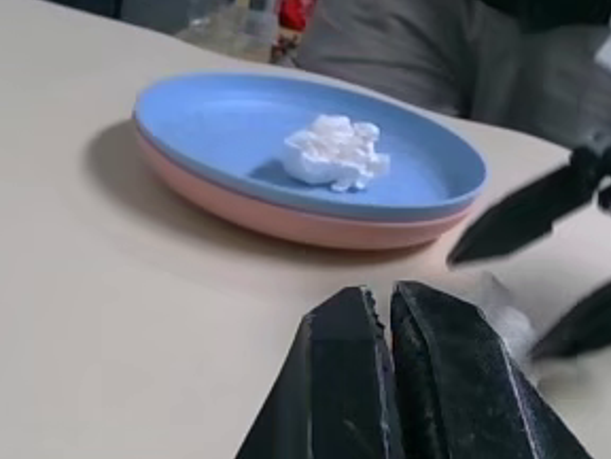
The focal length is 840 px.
[request] Give me the range from the camera to point (533, 417). Round it.
[reply] The distance between the lens and point (533, 417) is 0.07 m.
[request] For this image, determine the depth of the stacked plates at (306, 162). Round it.
[reply] The stacked plates at (306, 162) lies at roughly 0.44 m from the camera.
[request] which one is more distant point (601, 355) or point (22, 164)
[reply] Of the pair point (601, 355) and point (22, 164), the one farther out is point (22, 164).
[request] Next: point (204, 185) or point (162, 368), which is closer to the camera?
[reply] Of point (204, 185) and point (162, 368), the camera is closer to point (162, 368).
[request] From the camera, how far is point (130, 202)? Round it.
[reply] In this image, the depth of point (130, 202) is roughly 0.40 m.
